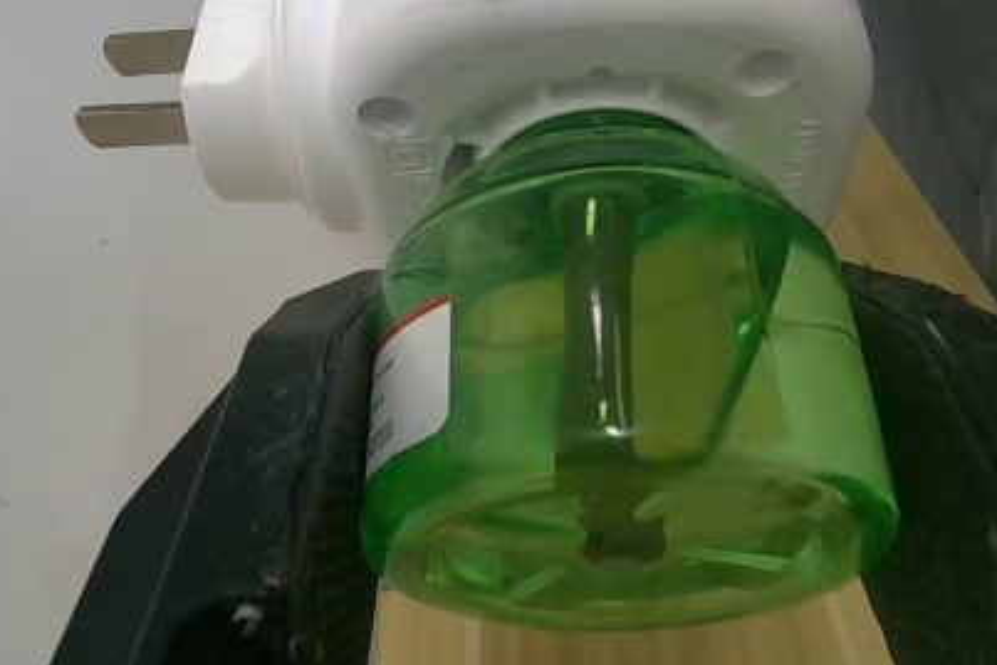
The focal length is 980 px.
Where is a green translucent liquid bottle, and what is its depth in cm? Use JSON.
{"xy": [627, 436], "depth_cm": 6.1}
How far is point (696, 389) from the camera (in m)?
0.064
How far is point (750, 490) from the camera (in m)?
0.064
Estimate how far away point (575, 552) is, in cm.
7.1
